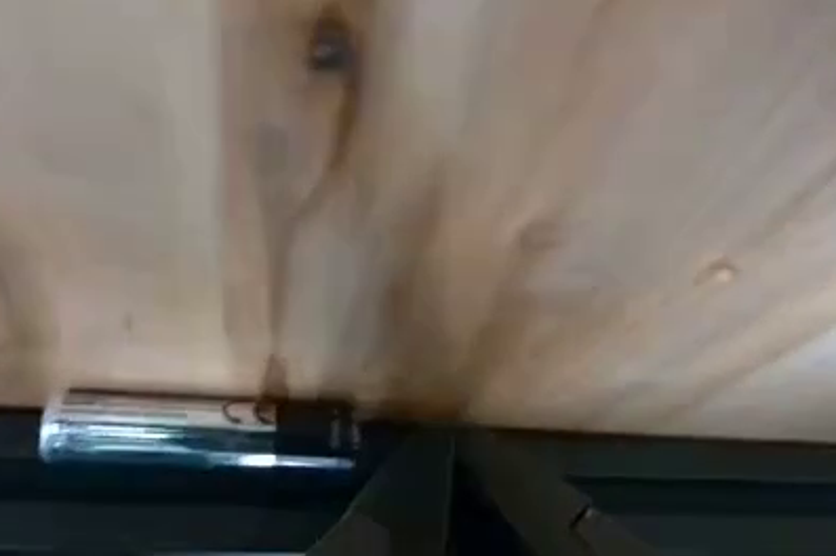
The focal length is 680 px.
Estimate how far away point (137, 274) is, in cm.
7.2
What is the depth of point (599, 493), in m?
0.11
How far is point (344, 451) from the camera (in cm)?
9.7
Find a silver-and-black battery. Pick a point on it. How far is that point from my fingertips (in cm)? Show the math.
Where the fingertips would meet: at (458, 454), depth ≈ 11.0 cm
Silver-and-black battery: at (106, 426), depth ≈ 9.2 cm
Forward = object depth - fingertip depth = 9.2 - 11.0 = -1.8 cm
Right of the fingertips ≈ -4.9 cm
Down from the fingertips ≈ -0.7 cm
Distance = √(forward² + right² + down²) = √((-1.8)² + (-4.9)² + (-0.7)²) = 5.3 cm
